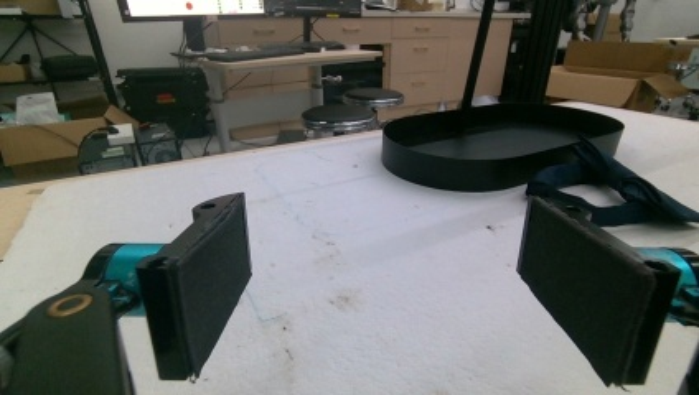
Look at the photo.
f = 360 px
nearest to cam (the surface at x=258, y=183|the surface at x=543, y=60): the surface at x=258, y=183
the surface at x=628, y=239 or the surface at x=426, y=86 in front: the surface at x=628, y=239
camera-nearest of the surface at x=264, y=162 and the surface at x=653, y=214: the surface at x=653, y=214
camera depth of the surface at x=386, y=203: 29 centimeters
true distance the surface at x=264, y=162 to the surface at x=543, y=60: 142 centimeters
distance between the surface at x=426, y=86 and the surface at x=628, y=239: 305 centimeters
